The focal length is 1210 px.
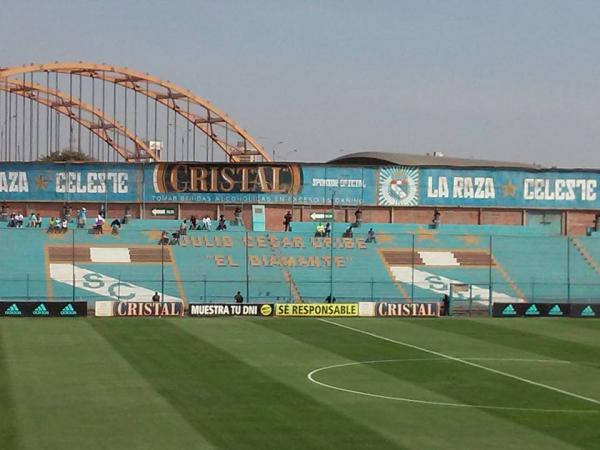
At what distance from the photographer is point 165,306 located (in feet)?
205

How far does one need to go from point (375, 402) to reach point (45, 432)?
970cm

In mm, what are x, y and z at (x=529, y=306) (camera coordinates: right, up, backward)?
(12629, -4485, -66375)

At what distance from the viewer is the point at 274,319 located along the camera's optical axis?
62.0m

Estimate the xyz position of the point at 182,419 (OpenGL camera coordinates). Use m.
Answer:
(-2.93, -4.84, -30.03)

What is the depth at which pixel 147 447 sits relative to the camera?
2647 centimetres

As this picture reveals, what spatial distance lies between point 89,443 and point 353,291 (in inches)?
1902

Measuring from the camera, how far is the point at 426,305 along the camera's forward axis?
65.8 m

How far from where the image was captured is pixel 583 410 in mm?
32656

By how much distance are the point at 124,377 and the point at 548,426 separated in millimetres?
14068

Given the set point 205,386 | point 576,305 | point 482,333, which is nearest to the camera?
point 205,386

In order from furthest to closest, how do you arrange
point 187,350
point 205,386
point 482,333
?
point 482,333, point 187,350, point 205,386

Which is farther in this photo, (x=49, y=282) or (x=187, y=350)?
(x=49, y=282)

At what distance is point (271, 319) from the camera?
62.0 meters

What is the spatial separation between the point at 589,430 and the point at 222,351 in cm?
1939

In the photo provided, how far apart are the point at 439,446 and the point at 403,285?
163 ft

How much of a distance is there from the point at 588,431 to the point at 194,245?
5149cm

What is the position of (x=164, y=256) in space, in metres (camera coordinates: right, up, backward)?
(-8.59, -2.00, -76.50)

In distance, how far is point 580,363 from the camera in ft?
145

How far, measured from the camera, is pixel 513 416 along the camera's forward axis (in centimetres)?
3153

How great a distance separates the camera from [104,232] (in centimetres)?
7969

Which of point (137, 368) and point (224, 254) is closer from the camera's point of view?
point (137, 368)
